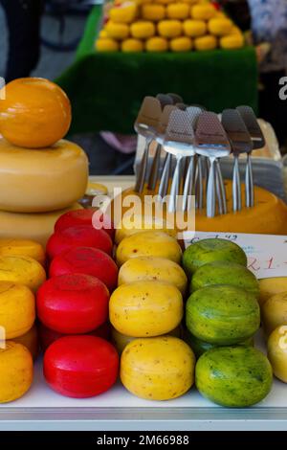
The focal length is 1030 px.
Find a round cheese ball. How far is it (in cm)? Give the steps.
Location: (80, 366)
Opposite edges: (44, 367), (118, 365)
Apparent size = √((118 - 44)² + (367 - 365)²) = 74 px
Physical size ≈ 11.0 cm
Depth = focal length × physical size / apparent size = 1030 × 11.0 / 74 = 153.1 cm
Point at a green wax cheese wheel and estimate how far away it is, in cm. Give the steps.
Location: (233, 375)
Opposite edges: (195, 373), (272, 378)
Apparent size = √((272 - 195)² + (378 - 373)²) = 77 px
Physical size ≈ 11.2 cm
Depth = focal length × physical size / apparent size = 1030 × 11.2 / 77 = 149.8 cm
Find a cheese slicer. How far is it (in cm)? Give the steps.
Location: (212, 150)
Opposite edges: (208, 111), (214, 214)
Apparent size = √((214 - 208)² + (214 - 111)²) = 103 px
Physical size ≈ 20.1 cm
Depth = focal length × physical size / apparent size = 1030 × 20.1 / 103 = 201.0 cm
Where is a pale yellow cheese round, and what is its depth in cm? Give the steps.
Location: (157, 368)
Opposite edges: (121, 368), (193, 368)
Apparent size = 193 - 121 = 72 px
Physical size ≈ 10.8 cm
Depth = focal length × physical size / apparent size = 1030 × 10.8 / 72 = 154.5 cm
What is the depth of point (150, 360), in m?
1.53
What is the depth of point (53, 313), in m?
1.57
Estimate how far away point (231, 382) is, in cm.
149.3
